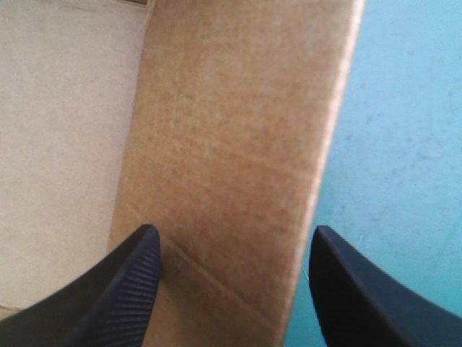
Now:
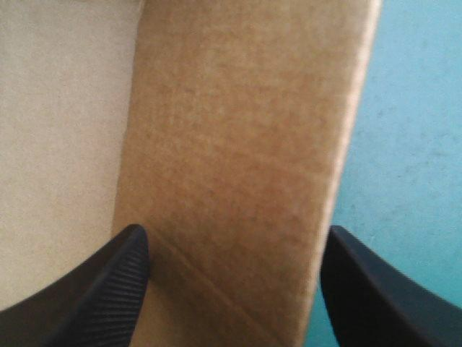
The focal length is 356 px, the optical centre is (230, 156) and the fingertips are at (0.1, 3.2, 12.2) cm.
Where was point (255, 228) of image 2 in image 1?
[247, 220]
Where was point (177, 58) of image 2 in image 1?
[179, 67]
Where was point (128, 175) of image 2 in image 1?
[129, 176]
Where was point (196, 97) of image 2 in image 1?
[196, 103]
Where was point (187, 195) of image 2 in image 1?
[185, 193]
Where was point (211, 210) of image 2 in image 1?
[207, 206]
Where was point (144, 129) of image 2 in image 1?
[145, 132]
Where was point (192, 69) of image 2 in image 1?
[192, 77]
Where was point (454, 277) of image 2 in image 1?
[438, 274]
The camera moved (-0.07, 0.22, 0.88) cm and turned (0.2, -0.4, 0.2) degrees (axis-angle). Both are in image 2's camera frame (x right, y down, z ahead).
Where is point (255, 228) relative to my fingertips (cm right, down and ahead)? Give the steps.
In image 1: (247, 220)
Lens distortion: small
Corrected for the turn = (247, 220) rotated by (-0.2, 0.4, -0.2) degrees = (250, 221)
Disparity in y = 221 − 228 = -7 px, too small to triangulate
Depth ≈ 8.9 cm
Right of the camera = (x − centre x) × depth ÷ focal length = (255 − 230) × 8.9 ÷ 356 = 0.6 cm
Down from the camera = (y − centre y) × depth ÷ focal length = (228 − 156) × 8.9 ÷ 356 = 1.8 cm
From the fingertips = (right, down, depth) − fingertips = (0.6, 1.8, 8.9) − (0.1, 3.2, 12.2) = (0.5, -1.4, -3.3) cm
Is that point where the fingertips would close? no
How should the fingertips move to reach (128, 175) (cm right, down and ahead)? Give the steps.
In image 1: (129, 176)
Lens distortion: small
Corrected for the turn = (129, 176) rotated by (-0.2, 0.4, -0.2) degrees = (132, 178)
Disparity in x = 132 − 128 = 4 px, too small to triangulate
Depth ≈ 16.6 cm
Right of the camera = (x − centre x) × depth ÷ focal length = (128 − 230) × 16.6 ÷ 356 = -4.8 cm
Down from the camera = (y − centre y) × depth ÷ focal length = (175 − 156) × 16.6 ÷ 356 = 0.9 cm
From the fingertips = (right, down, depth) − fingertips = (-4.8, 0.9, 16.6) − (0.1, 3.2, 12.2) = (-4.9, -2.3, 4.4) cm
Is that point where the fingertips would close? no
